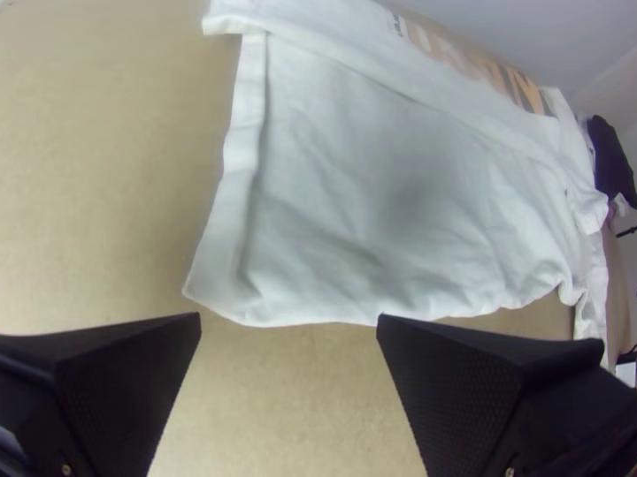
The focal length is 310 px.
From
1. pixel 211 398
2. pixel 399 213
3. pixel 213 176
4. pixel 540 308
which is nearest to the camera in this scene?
pixel 211 398

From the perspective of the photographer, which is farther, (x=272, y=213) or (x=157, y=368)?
(x=272, y=213)

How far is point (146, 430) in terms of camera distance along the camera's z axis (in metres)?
0.06

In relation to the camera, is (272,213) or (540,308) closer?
(272,213)

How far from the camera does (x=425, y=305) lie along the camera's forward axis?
0.525ft

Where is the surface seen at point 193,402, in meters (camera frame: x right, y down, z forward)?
(-0.054, 0.073, 0.113)

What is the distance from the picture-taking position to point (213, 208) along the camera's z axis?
5.34 inches

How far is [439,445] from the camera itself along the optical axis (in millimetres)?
66

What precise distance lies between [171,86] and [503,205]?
0.27m

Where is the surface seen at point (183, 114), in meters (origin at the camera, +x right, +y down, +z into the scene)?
(-0.077, -0.073, 0.155)

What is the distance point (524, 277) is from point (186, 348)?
256 millimetres

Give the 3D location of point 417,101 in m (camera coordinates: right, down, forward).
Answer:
(0.086, -0.116, 0.233)

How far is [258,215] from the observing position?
0.15m

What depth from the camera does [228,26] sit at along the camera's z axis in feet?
0.55

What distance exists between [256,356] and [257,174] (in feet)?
0.29

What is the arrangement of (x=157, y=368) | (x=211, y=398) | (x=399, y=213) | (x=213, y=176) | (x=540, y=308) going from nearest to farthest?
1. (x=157, y=368)
2. (x=211, y=398)
3. (x=213, y=176)
4. (x=399, y=213)
5. (x=540, y=308)

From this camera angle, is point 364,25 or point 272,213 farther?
point 364,25

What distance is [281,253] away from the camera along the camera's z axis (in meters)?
0.14

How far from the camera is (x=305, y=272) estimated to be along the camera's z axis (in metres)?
0.14

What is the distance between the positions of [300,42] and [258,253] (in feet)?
0.53

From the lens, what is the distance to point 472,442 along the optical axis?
5.3cm

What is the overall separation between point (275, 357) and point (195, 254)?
6.1 cm

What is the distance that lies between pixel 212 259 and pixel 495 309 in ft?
0.62
